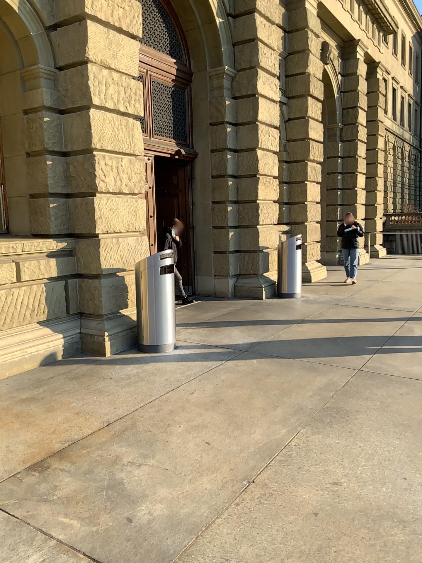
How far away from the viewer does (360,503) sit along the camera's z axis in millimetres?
2701

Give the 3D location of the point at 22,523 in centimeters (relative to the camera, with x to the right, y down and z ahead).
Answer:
(-105, 138, 260)

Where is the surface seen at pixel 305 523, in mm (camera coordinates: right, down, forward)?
(522, 1356, 2551)

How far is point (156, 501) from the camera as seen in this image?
109 inches

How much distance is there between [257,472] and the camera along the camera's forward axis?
304 centimetres

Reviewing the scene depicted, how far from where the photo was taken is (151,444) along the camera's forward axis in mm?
3441

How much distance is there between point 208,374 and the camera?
194 inches

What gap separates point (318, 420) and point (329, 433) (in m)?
0.24

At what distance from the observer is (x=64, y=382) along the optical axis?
4648mm

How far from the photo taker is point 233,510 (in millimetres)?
2670

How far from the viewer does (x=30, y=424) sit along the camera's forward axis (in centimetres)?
371

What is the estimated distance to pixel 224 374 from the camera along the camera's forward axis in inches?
194

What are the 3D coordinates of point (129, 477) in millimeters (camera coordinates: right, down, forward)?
(-520, 1305, 3016)

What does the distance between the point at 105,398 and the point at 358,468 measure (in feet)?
7.53

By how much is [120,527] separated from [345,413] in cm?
211
